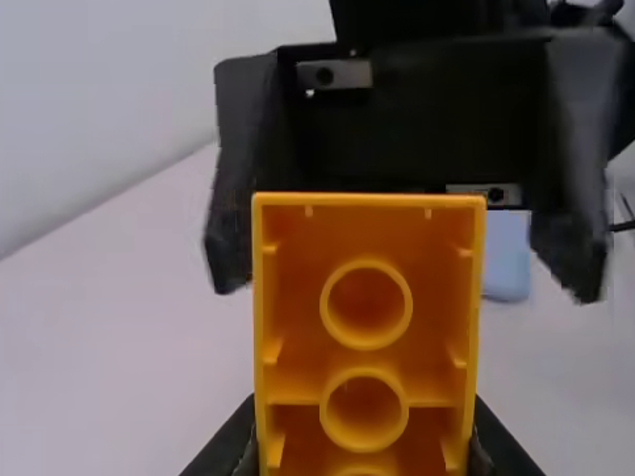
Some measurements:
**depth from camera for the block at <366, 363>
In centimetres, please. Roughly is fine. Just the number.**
8

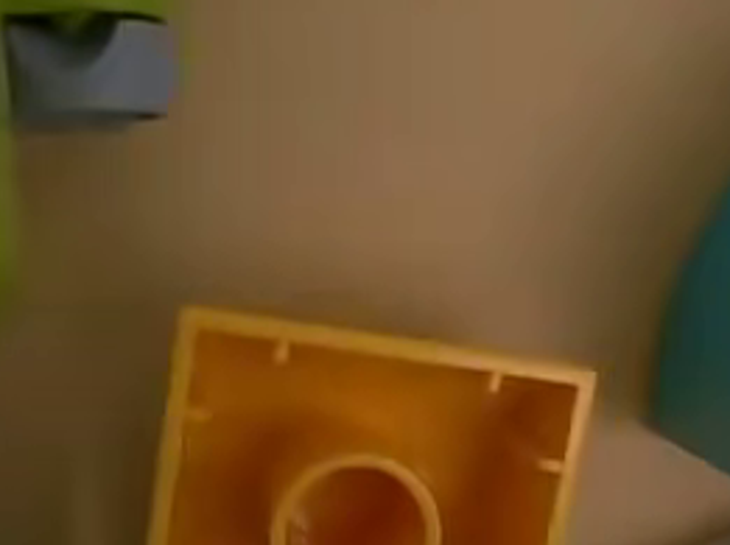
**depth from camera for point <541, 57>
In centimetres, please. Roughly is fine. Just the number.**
10

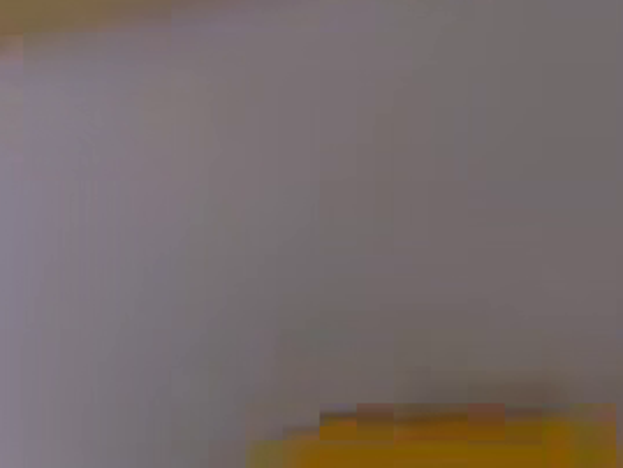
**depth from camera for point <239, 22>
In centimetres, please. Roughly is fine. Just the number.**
8

